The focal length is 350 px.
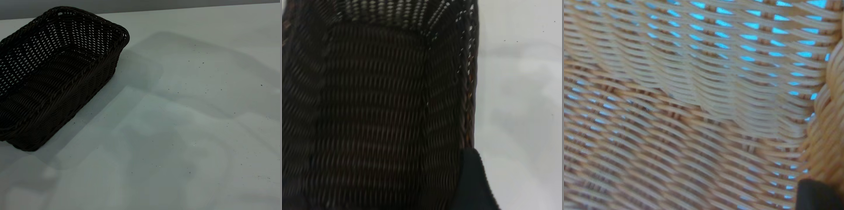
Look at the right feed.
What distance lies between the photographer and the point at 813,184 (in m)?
0.114

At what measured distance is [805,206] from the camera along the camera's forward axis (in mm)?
113

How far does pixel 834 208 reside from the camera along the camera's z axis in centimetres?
10.0

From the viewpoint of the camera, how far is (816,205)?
0.103 metres
